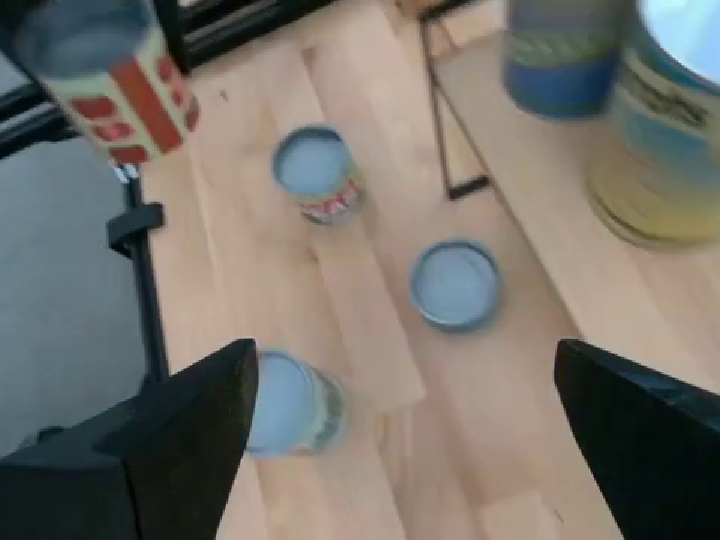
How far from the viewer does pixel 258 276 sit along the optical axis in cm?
41.7

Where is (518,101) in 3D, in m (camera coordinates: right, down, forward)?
(0.079, -0.084, 0.241)

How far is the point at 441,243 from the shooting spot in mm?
352

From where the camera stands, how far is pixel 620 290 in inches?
7.91

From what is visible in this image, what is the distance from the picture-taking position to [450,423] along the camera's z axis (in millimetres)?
333

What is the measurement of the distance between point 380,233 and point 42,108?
435 mm

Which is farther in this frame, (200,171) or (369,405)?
(200,171)

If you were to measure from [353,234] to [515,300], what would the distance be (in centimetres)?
14.1

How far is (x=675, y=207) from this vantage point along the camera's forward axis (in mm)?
179

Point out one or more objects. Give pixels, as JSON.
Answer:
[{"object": "can", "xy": [117, 90]}]

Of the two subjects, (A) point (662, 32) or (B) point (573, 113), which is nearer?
(A) point (662, 32)

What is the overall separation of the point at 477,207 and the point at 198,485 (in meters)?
0.345

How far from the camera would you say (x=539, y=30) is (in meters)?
0.185

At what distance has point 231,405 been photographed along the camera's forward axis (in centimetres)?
8.9

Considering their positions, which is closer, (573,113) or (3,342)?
(573,113)

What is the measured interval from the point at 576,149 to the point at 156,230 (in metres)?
0.380

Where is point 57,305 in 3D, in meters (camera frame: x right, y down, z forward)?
(-0.946, 0.111, 1.524)

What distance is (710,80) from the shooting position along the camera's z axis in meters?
0.125
